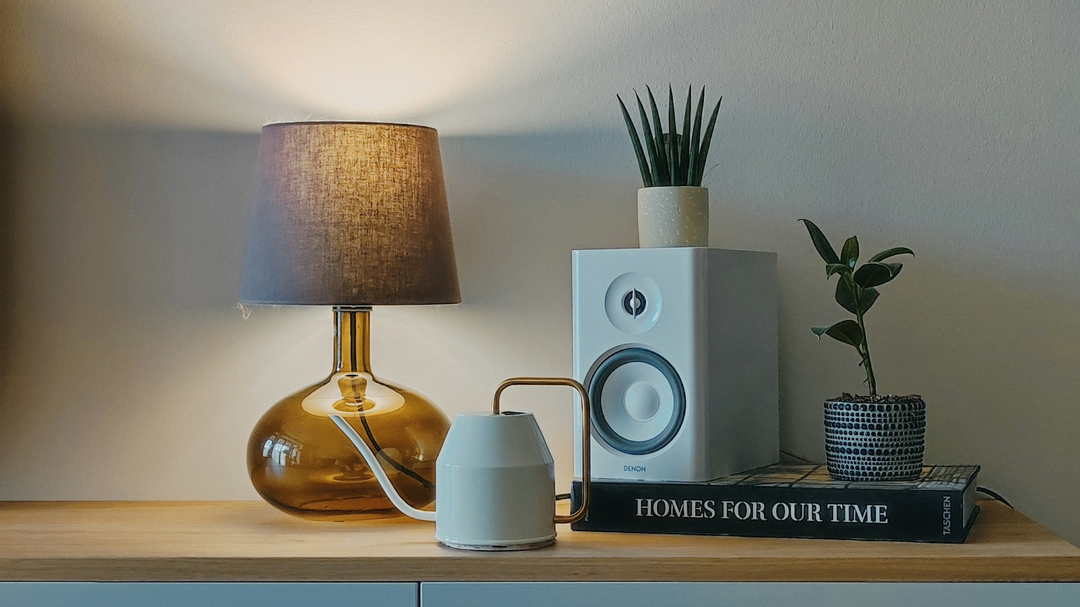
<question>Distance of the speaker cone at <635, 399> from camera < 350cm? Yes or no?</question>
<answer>Yes</answer>
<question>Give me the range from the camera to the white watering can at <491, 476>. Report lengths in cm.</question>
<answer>Approximately 153.1cm.</answer>
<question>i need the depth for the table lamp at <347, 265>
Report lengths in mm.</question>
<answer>1665mm.</answer>
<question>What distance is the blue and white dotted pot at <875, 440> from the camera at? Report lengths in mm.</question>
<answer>About 1600mm.</answer>
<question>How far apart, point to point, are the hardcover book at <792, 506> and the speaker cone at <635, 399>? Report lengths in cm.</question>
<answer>Around 18.6cm.</answer>
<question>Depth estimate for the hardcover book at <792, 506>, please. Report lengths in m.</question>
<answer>Around 1.564m.</answer>
